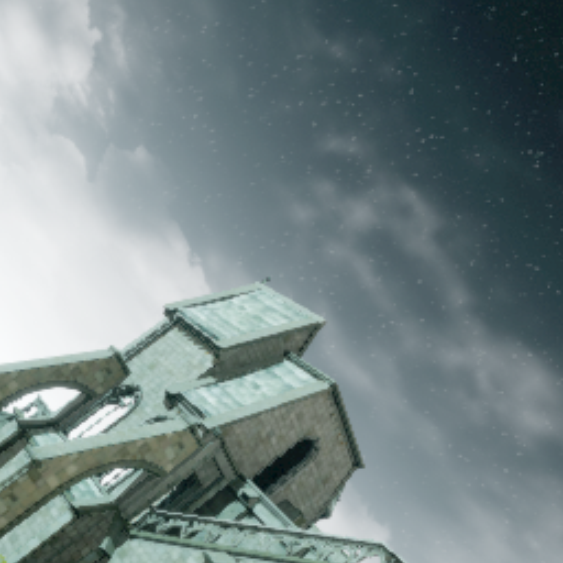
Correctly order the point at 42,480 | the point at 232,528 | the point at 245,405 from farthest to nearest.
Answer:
the point at 245,405, the point at 232,528, the point at 42,480

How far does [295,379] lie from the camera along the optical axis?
113 ft

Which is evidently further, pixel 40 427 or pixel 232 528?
pixel 40 427

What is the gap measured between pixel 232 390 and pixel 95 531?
909cm

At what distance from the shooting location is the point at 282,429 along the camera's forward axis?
33.1 m

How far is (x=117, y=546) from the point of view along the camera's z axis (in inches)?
1089

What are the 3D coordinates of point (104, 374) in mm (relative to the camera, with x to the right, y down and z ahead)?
(-8918, 4737, 33850)

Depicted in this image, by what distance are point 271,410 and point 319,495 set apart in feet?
24.7

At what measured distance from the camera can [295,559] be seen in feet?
83.5

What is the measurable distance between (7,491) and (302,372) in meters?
15.6

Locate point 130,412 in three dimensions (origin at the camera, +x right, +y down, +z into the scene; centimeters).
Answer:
(-727, 630, 3249)

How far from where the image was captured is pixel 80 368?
32.8 metres

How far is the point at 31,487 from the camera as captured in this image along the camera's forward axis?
24976mm

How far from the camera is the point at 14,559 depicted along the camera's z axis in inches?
1028

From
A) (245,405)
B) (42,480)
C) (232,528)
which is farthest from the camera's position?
(245,405)

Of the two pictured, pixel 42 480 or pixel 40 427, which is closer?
pixel 42 480

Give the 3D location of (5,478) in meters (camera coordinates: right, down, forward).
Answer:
(-10.23, 7.36, 24.26)

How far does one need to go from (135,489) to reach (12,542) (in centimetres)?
560

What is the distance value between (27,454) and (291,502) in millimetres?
15174

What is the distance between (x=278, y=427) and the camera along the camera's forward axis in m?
32.8

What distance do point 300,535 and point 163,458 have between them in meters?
6.35

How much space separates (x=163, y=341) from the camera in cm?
3599
